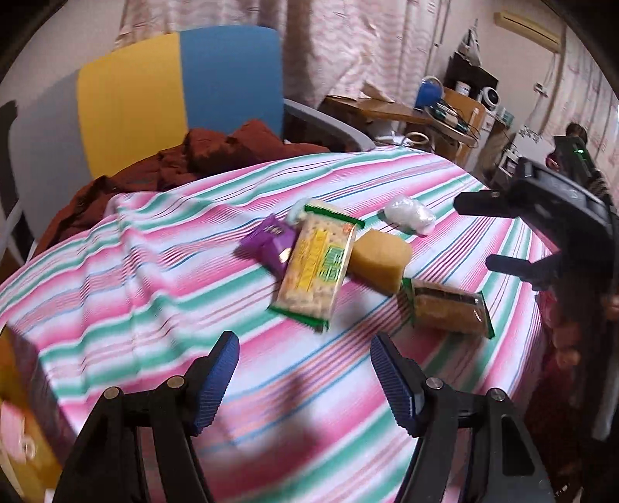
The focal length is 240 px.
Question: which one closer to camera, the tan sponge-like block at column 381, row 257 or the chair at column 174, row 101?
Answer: The tan sponge-like block

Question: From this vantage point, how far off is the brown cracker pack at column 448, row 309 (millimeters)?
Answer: 197 millimeters

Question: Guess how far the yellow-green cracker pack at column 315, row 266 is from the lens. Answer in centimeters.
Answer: 20 centimeters

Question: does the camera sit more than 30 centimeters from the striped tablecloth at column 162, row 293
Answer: No

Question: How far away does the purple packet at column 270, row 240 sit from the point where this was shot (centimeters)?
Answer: 22 centimeters

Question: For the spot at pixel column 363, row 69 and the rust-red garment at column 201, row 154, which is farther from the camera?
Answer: The spot at pixel column 363, row 69

